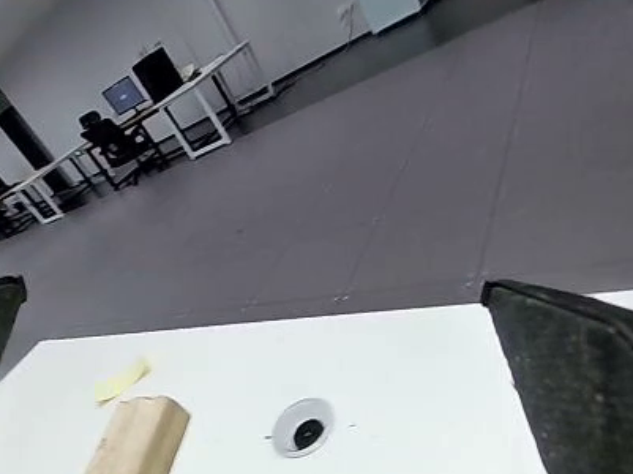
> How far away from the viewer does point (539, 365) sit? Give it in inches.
~3 in.
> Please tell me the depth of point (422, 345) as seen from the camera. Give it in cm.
~43 cm.
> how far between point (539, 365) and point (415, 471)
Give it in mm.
~285 mm.
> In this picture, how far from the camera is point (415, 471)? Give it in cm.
~33 cm.
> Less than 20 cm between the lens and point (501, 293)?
Yes.
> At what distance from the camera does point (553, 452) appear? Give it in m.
~0.08 m.
